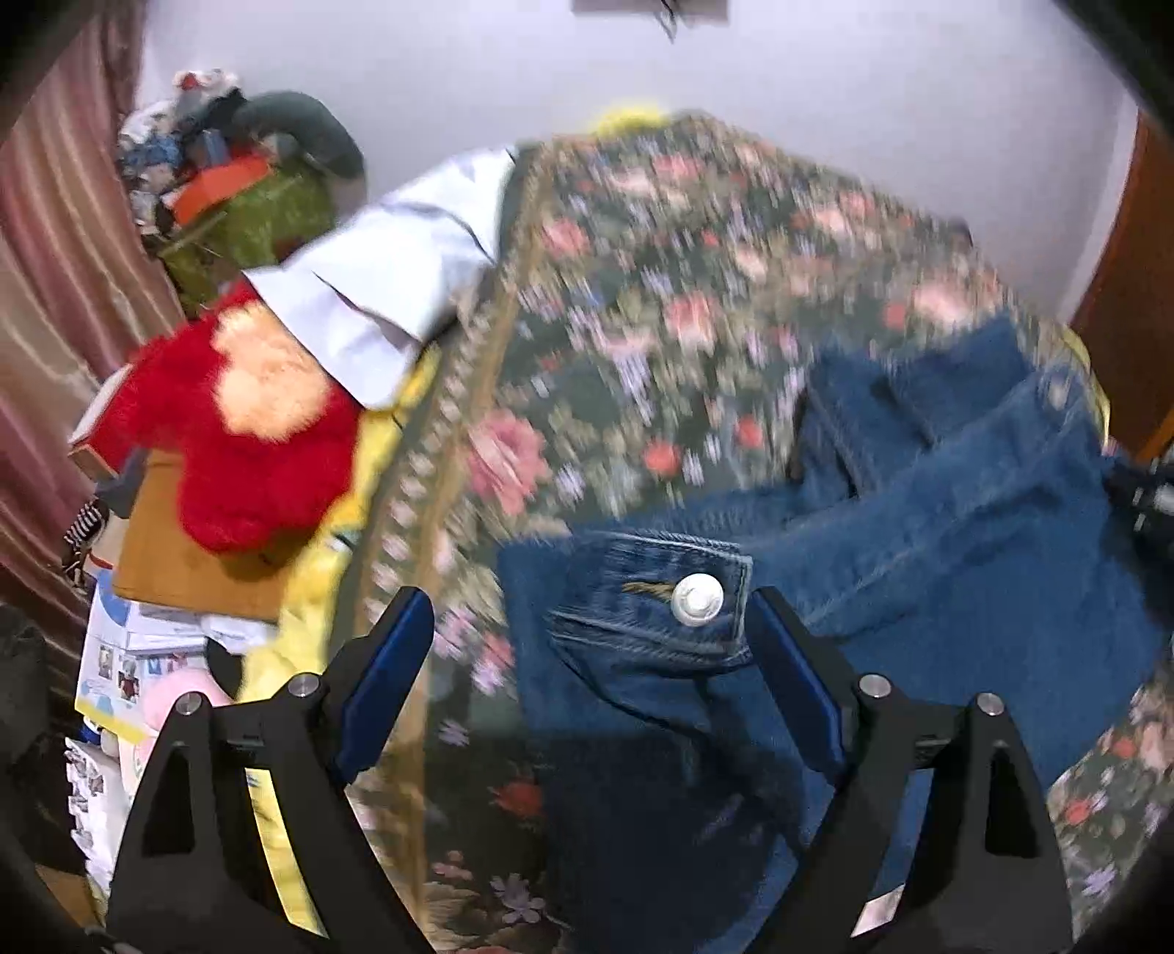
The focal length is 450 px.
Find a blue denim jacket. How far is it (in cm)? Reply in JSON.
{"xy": [947, 534], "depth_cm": 18.6}
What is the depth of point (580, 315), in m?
0.346
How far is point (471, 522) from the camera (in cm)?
21.4
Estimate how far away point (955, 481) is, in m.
0.196
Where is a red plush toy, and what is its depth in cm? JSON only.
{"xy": [230, 392], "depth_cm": 27.2}
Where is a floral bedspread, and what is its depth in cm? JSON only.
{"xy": [625, 365], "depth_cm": 28.2}
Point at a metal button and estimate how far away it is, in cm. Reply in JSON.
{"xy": [698, 597], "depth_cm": 16.0}
